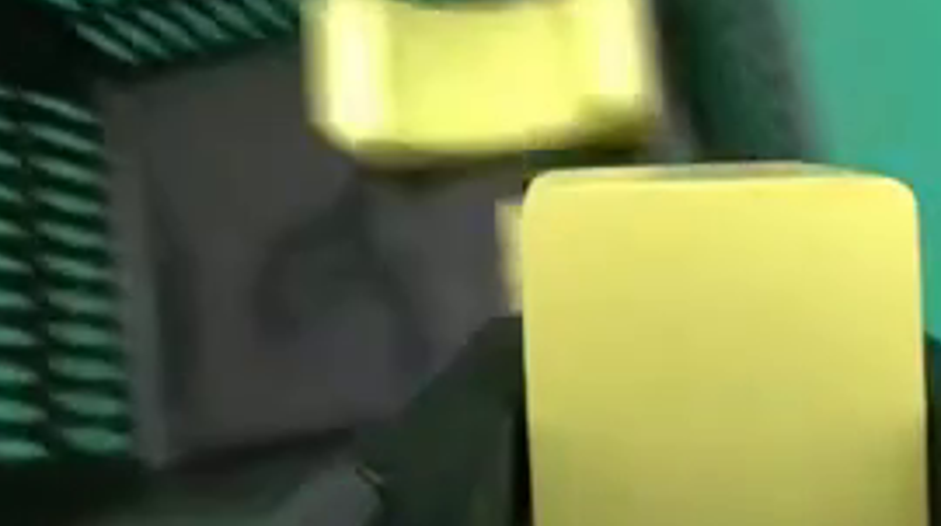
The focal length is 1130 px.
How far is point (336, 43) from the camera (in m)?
0.203
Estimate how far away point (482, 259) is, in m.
0.221
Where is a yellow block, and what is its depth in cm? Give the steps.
Location: (723, 273)
Endpoints: (528, 378), (921, 364)
Size in pixels = √((921 - 528)² + (378 - 364)²) = 393 px
Actual size ≈ 2.9 cm
Distance = focal length × actual size / size in pixels = 1130 × 2.9 / 393 = 8.3 cm
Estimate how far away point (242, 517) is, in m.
0.165
